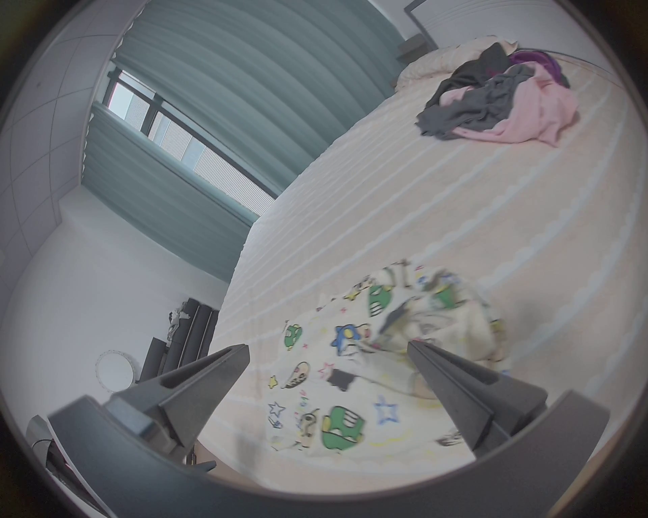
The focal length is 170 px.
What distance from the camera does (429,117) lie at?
31.3cm

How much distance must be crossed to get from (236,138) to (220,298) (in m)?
1.97

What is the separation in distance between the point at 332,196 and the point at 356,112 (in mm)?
1140

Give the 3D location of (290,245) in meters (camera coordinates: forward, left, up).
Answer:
(0.566, 0.108, 0.046)

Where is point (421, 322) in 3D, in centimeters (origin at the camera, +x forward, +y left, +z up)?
(15.0, -9.5, -6.1)

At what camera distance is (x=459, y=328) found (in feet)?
0.41

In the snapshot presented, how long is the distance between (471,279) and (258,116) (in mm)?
1626

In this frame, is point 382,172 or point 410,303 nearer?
point 410,303

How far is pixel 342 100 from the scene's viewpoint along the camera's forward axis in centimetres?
104.8

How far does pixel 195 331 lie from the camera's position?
1.69 m

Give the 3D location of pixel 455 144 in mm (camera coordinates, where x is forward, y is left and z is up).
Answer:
(260, -267, 232)

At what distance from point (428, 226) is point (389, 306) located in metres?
0.14

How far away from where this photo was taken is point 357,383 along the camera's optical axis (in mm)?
131

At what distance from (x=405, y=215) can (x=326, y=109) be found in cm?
135.8

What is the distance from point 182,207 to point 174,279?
91.8cm

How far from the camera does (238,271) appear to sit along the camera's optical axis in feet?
3.11

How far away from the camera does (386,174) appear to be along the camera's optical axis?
1.258ft

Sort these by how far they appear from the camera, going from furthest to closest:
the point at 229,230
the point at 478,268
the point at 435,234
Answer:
1. the point at 229,230
2. the point at 435,234
3. the point at 478,268

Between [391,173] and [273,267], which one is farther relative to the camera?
[273,267]

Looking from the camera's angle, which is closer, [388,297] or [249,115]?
[388,297]

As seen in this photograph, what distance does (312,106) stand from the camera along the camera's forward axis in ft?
3.51

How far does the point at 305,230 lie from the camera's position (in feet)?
1.77

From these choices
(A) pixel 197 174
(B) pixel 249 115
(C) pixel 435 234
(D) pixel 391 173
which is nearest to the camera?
(C) pixel 435 234
